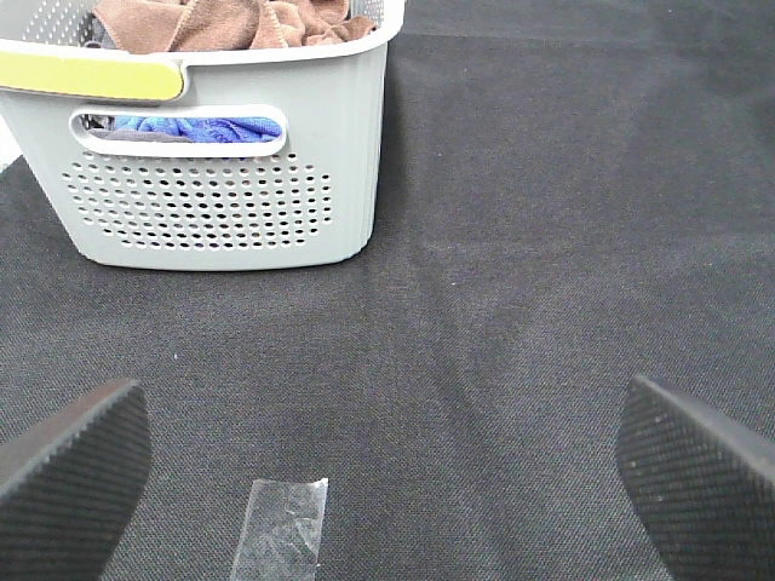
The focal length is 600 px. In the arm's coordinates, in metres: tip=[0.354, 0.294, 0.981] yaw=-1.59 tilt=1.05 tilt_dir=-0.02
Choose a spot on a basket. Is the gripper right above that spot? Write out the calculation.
Basket: at (219, 195)
Spot straight below the gripper: below the image
Offset right in the image ≈ -0.099 m
Offset up in the image ≈ 0.222 m
Image right, in the arm's axes = (cos(yaw), sin(yaw)) = (cos(-1.59), sin(-1.59)) = (-0.019, -1.000)
Image up, in the arm's axes = (-sin(yaw), cos(yaw)) = (1.000, -0.019)
Move = offset right × image right + offset up × image up = -0.099 × (-0.019, -1.000) + 0.222 × (1.000, -0.019) = (0.224, 0.095) m
New position = tip + move = (0.354, 0.294) + (0.224, 0.095) = (0.578, 0.389) m
Length of the move = √(0.224² + 0.095²) = 0.243 m
Lined up (within 0.02 m)? 0.243 ≥ 0.02, so no
